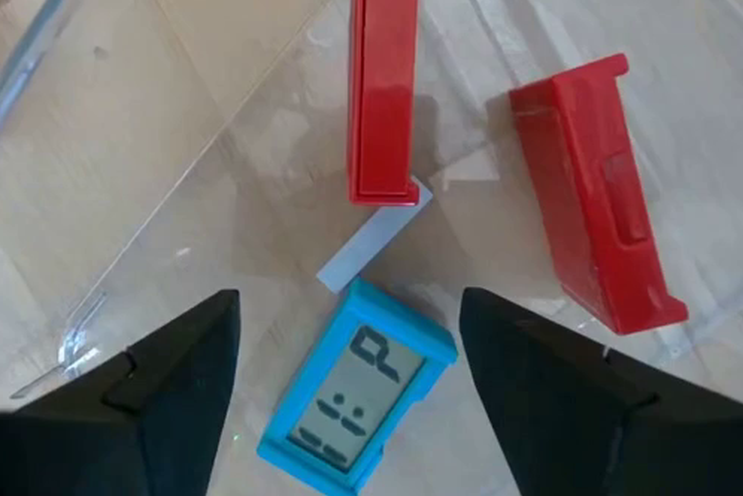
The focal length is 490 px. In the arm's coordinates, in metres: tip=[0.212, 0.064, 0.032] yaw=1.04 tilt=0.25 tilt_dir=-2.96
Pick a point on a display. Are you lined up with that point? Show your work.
Display: pixel (357, 387)
Going straight down, the gripper lands at: (369, 262)
Gap right in the image ≈ -0.002 m
Gap up in the image ≈ -0.032 m
Image right, in the arm's axes = (cos(yaw), sin(yaw)) = (cos(1.04), sin(1.04)) = (0.506, 0.862)
Image up, in the arm's axes = (-sin(yaw), cos(yaw)) = (-0.862, 0.506)
Move = gap right × image right + gap up × image up = -0.002 × (0.506, 0.862) + (-0.032) × (-0.862, 0.506) = (0.027, -0.018) m
Goal = tip + move = (0.212, 0.064) + (0.027, -0.018) = (0.239, 0.046) m
Distance to move = √(0.027² + (-0.018)²) = 0.032 m
Lined up (within 0.02 m)? 0.032 ≥ 0.02, so no
